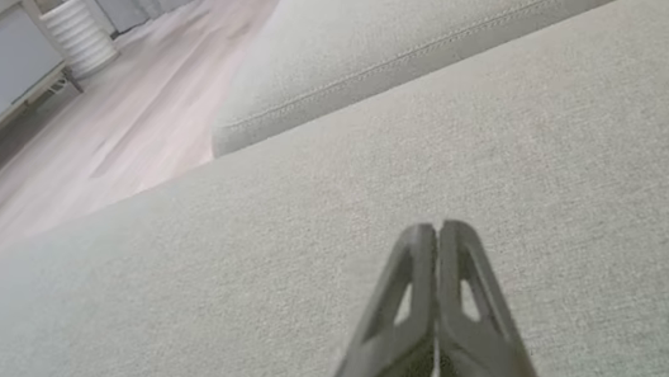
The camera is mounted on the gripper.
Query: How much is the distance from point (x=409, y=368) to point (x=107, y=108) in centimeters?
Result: 283.3
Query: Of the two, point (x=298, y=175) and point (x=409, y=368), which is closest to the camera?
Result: point (x=409, y=368)
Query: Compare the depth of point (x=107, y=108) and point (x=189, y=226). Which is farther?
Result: point (x=107, y=108)
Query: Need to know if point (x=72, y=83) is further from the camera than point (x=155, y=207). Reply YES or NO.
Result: YES.
